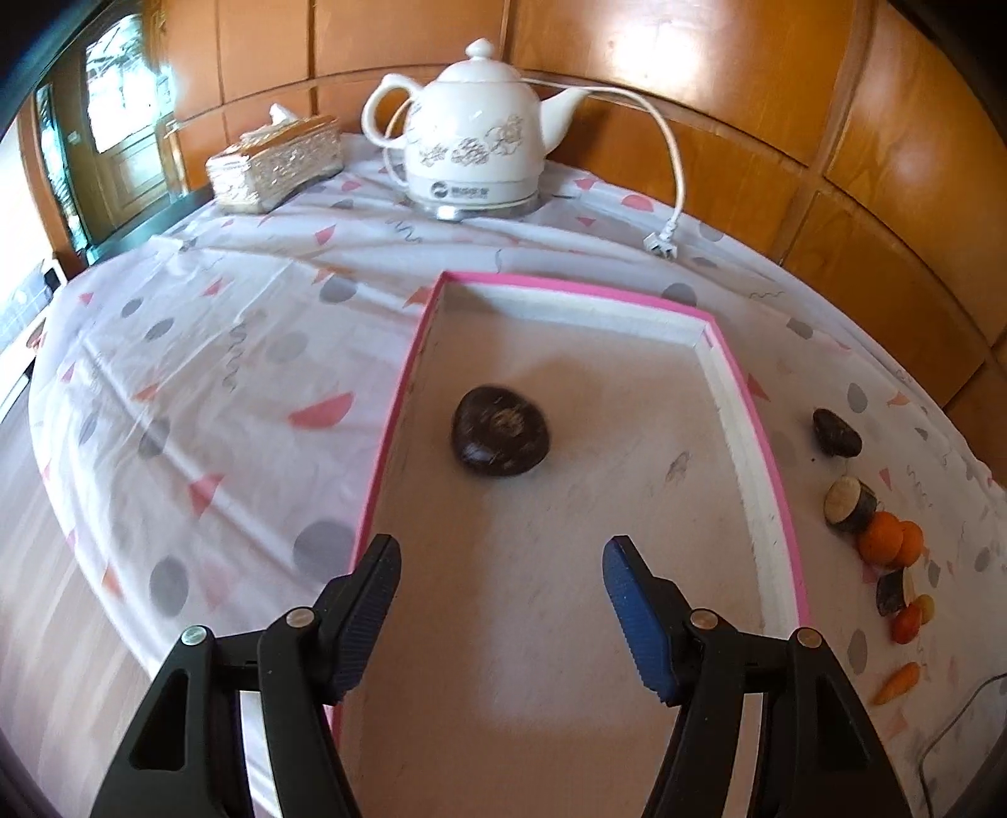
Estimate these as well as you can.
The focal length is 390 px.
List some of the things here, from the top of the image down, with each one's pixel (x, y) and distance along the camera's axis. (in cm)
- white electric kettle: [476, 139]; 27.3 cm
- silver tissue box: [256, 173]; 31.8 cm
- white power plug: [661, 243]; 30.9 cm
- eggplant piece: [496, 431]; 16.8 cm
- white tray with pink rim: [501, 679]; 13.0 cm

